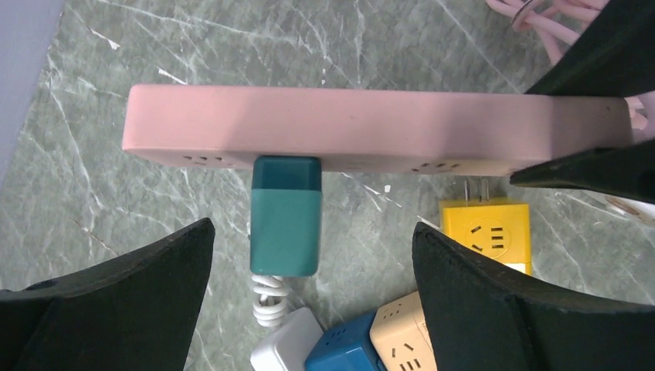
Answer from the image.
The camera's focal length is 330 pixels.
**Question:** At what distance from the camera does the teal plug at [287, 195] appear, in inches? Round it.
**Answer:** 5 in

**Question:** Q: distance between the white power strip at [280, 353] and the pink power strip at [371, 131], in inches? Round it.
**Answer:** 9 in

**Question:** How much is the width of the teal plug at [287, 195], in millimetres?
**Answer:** 24 mm

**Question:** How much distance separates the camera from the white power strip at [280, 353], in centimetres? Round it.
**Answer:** 27 cm

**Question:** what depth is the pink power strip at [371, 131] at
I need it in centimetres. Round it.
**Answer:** 12 cm

